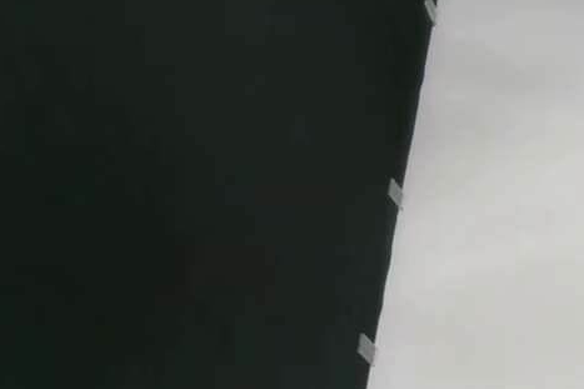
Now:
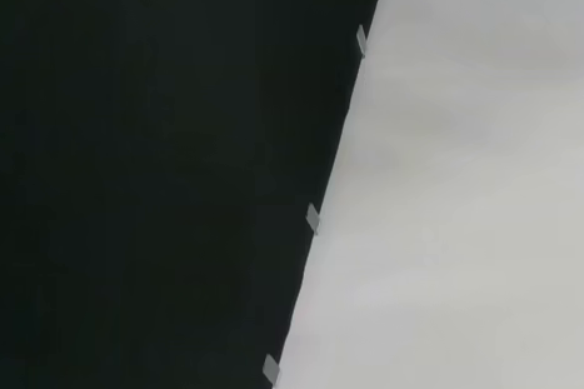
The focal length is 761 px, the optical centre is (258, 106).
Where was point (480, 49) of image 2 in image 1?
[558, 2]
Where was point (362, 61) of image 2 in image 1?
[432, 29]
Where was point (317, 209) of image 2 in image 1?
[399, 184]
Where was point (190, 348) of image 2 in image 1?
[280, 331]
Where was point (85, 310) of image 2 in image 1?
[169, 299]
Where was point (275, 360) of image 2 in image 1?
[370, 339]
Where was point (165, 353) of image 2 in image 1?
[255, 337]
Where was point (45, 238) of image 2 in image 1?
[121, 230]
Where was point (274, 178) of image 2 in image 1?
[350, 155]
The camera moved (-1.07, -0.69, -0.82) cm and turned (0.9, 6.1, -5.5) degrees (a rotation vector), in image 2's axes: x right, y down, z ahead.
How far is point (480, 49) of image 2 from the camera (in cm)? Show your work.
In image 1: (558, 2)
Lens distortion: small
Corrected for the turn = (558, 2) rotated by (-0.9, -6.1, 5.5) degrees = (475, 42)
Shift in y = 42 − 49 = -7 px, too small to triangulate
Estimated depth ≈ 87.2 cm
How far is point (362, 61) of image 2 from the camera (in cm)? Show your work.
In image 1: (432, 29)
Lens distortion: small
Corrected for the turn = (432, 29) rotated by (-0.9, -6.1, 5.5) degrees = (354, 55)
Shift in x = 354 − 362 = -8 px, too small to triangulate
Estimated depth ≈ 96.0 cm
